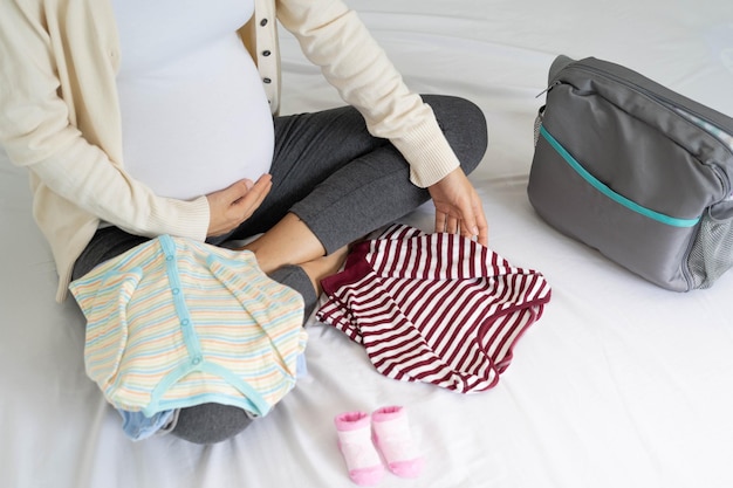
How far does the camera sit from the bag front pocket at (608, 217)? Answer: About 160.1cm from the camera.
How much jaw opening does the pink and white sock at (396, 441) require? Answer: Close to 4.1cm.
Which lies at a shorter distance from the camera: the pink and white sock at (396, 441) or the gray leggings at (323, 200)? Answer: That's the pink and white sock.
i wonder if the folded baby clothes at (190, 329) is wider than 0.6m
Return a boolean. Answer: False
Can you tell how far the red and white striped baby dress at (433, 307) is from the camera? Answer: Somewhere near 156.5cm.
